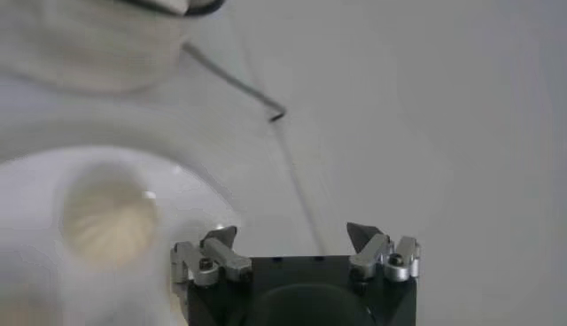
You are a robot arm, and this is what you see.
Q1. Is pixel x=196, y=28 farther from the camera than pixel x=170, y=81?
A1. yes

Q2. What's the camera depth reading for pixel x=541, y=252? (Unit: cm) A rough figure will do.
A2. 30

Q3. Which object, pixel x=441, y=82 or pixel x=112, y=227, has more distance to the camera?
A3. pixel x=441, y=82

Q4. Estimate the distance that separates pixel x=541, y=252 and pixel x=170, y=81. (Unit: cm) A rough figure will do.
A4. 51

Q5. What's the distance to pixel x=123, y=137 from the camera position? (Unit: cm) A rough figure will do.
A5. 35

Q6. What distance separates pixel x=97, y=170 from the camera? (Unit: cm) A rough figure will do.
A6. 30

